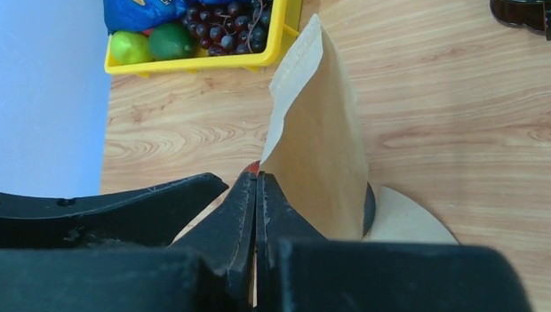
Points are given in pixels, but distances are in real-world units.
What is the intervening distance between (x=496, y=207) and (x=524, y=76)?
0.11 meters

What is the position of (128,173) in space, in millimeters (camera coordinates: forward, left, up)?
(666, 261, -31)

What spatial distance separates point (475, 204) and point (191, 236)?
12.78 inches

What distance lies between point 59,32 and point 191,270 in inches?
32.42

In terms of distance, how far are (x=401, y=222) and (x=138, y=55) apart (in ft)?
1.53

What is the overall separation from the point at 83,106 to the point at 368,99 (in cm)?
58.7

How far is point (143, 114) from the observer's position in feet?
2.17

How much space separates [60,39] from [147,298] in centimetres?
82.5

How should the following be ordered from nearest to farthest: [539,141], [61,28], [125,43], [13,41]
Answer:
[539,141]
[125,43]
[13,41]
[61,28]

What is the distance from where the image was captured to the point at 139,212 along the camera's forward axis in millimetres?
201

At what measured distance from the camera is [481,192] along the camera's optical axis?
342mm

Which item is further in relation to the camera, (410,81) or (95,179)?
(95,179)

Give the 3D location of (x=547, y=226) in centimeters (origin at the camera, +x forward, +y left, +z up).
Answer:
(31.3, -21.5, -5.5)

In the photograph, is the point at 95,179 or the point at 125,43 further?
the point at 95,179

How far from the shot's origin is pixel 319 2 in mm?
465

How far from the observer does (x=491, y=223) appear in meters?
0.34

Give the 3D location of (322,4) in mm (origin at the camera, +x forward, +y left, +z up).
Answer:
(463, -57, 186)

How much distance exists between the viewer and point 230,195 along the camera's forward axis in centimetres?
11.5

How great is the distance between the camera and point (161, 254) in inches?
1.33

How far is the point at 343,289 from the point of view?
0.03 metres

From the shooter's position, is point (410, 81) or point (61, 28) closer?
point (410, 81)

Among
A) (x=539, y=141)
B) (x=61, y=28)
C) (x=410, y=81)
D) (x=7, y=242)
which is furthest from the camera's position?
(x=61, y=28)

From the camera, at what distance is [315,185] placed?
0.16 meters
